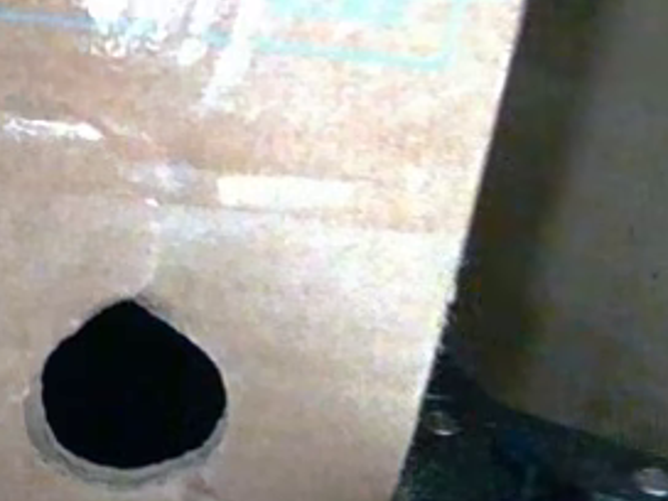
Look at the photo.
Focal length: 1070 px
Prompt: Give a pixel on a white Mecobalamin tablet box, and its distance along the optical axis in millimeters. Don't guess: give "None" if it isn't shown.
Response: None

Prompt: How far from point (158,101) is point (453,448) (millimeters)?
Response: 52 millimeters

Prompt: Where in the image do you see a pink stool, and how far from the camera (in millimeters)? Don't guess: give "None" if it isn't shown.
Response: None

